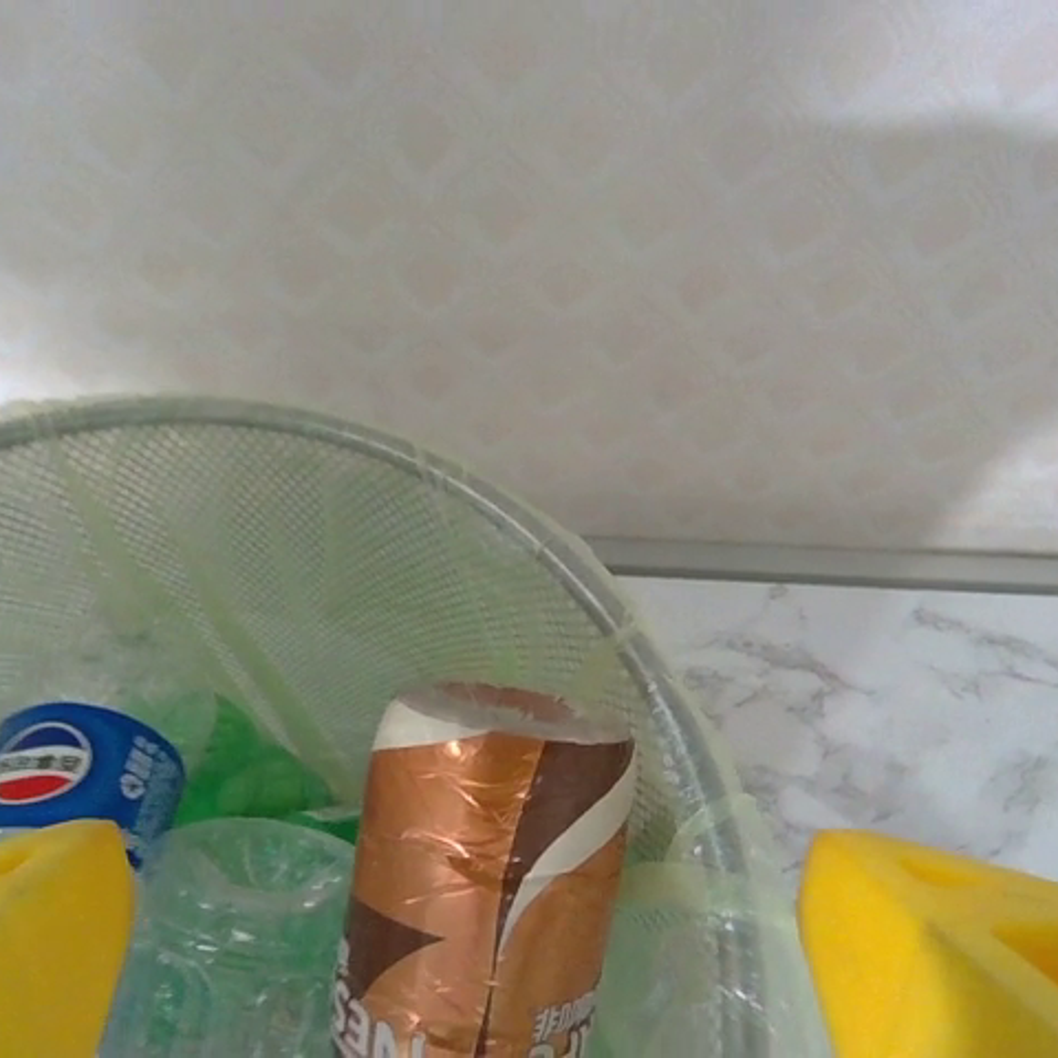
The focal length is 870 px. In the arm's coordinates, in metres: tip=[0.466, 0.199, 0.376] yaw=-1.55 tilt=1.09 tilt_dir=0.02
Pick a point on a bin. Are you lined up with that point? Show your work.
Bin: at (307, 430)
Where the gripper would land if lowered straight down: (466, 1020)
Gap right in the image ~ -0.044 m
Gap up in the image ~ 0.137 m
Image right, in the arm's axes = (cos(yaw), sin(yaw)) = (cos(-1.55), sin(-1.55)) = (0.021, -1.000)
Image up, in the arm's axes = (-sin(yaw), cos(yaw)) = (1.000, 0.021)
Move = gap right * image right + gap up * image up = -0.044 * (0.021, -1.000) + 0.137 * (1.000, 0.021) = (0.136, 0.047) m
Target = tip + move = (0.466, 0.199) + (0.136, 0.047) = (0.602, 0.246) m
Length of the move = sqrt(0.136**2 + 0.047**2) = 0.144 m
Lined up (within 0.02 m)? 0.144 >= 0.02, so no
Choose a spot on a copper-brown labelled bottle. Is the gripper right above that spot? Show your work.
Copper-brown labelled bottle: at (494, 882)
Where the gripper would land if lowered straight down: (466, 1020)
Gap right in the image ~ 0.005 m
Gap up in the image ~ 0.022 m
Image right, in the arm's axes = (cos(yaw), sin(yaw)) = (cos(-1.55), sin(-1.55)) = (0.021, -1.000)
Image up, in the arm's axes = (-sin(yaw), cos(yaw)) = (1.000, 0.021)
Move = gap right * image right + gap up * image up = 0.005 * (0.021, -1.000) + 0.022 * (1.000, 0.021) = (0.022, -0.005) m
Target = tip + move = (0.466, 0.199) + (0.022, -0.005) = (0.488, 0.194) m
Length of the move = sqrt(0.022**2 + (-0.005)**2) = 0.023 m
Lined up (within 0.02 m)? 0.023 >= 0.02, so no
